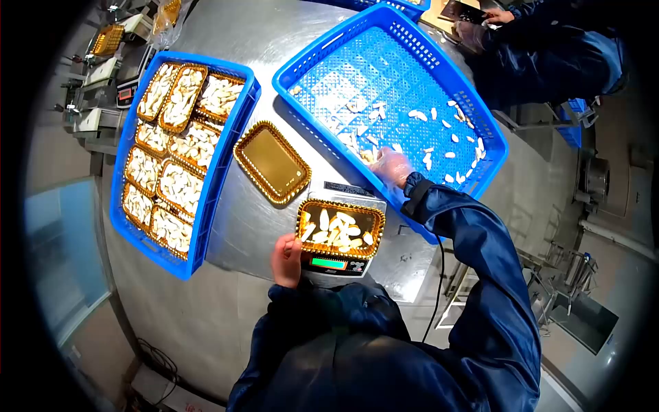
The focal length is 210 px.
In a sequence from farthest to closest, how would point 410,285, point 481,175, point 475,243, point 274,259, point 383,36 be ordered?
1. point 410,285
2. point 481,175
3. point 383,36
4. point 274,259
5. point 475,243

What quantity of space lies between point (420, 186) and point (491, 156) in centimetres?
41.0

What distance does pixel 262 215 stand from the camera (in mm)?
539

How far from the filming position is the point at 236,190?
514 mm

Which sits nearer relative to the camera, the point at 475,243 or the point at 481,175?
the point at 475,243

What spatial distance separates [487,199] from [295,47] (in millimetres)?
1688

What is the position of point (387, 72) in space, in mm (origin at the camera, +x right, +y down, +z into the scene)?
(120, -378, 501)

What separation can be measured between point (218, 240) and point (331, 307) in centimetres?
37.5

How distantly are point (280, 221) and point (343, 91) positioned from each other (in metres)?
0.387

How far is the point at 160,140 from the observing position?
407mm

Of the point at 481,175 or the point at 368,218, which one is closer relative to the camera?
the point at 368,218

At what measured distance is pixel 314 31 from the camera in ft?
1.490

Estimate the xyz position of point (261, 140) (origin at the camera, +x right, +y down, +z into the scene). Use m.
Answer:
(-0.201, -0.158, 0.465)

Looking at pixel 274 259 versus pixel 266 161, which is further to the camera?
pixel 266 161

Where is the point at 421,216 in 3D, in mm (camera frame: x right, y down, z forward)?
(138, 20, 367)

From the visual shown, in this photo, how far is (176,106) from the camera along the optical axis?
1.238ft

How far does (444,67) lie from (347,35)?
0.281 meters

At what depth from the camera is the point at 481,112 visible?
0.476 metres

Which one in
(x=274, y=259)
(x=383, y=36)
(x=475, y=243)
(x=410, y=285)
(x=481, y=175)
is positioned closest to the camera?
(x=475, y=243)

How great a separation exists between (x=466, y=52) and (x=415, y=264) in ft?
2.581

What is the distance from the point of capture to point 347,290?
1.714 feet

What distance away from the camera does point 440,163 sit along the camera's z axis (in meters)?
0.575

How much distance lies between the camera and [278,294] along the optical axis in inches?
14.40
